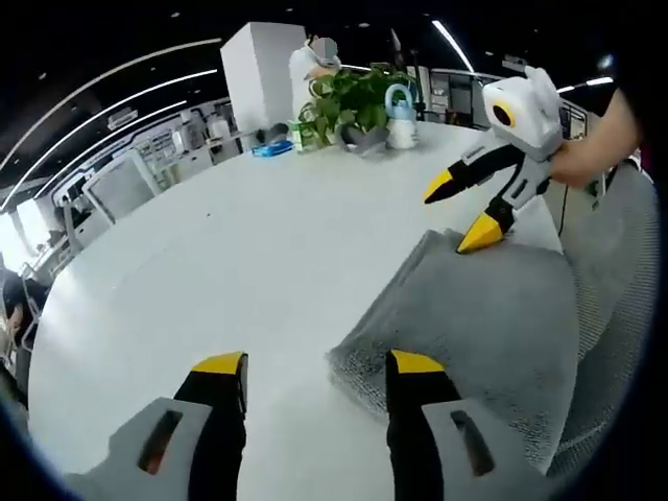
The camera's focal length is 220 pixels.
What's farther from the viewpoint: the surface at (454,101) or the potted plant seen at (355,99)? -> surface at (454,101)
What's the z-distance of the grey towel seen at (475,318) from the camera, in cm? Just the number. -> 13.6
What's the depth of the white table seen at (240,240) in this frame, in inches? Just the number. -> 11.7
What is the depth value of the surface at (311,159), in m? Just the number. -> 0.601
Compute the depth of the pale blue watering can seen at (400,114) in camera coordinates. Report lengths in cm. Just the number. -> 52.6
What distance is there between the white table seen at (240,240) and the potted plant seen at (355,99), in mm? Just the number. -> 526
